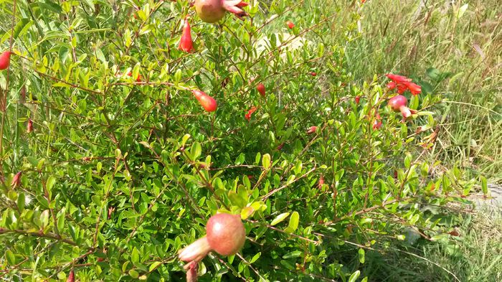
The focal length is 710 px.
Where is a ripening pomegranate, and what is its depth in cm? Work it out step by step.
Location: (217, 238)
Opposite edges: (179, 259), (242, 224)
Span in pixels = √((242 − 179)² + (259 − 224)²) = 72 px
Physical span ≈ 6.3 cm
Distance = focal length × physical span ÷ span in pixels = 710 × 6.3 ÷ 72 = 62.1 cm
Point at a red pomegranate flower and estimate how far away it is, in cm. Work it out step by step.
Location: (403, 84)
Opposite edges: (385, 74), (421, 91)
Span in pixels = √((421 − 385)² + (91 − 74)²) = 40 px
Physical span ≈ 5.5 cm
Distance = focal length × physical span ÷ span in pixels = 710 × 5.5 ÷ 40 = 97.6 cm
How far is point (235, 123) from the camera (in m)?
1.018
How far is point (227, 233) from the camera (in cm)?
61.2
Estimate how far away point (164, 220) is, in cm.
88.6
